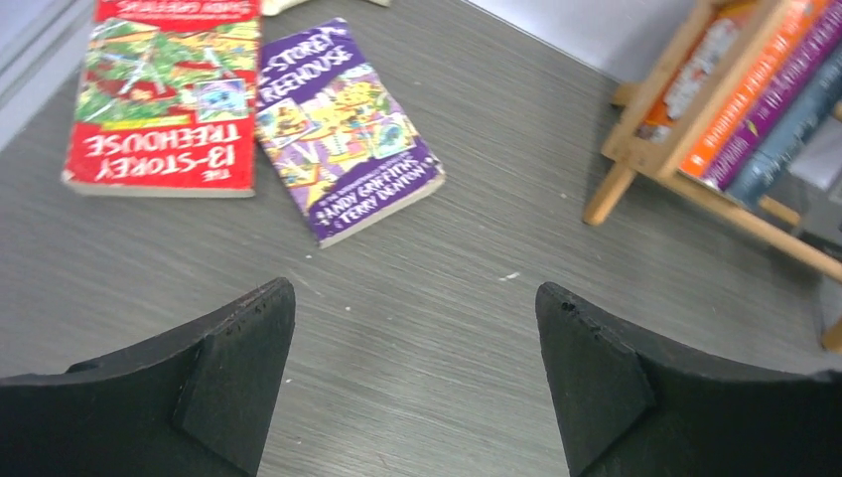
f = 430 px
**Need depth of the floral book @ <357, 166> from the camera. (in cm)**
38.5 centimeters

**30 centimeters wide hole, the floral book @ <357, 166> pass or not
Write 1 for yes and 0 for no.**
1

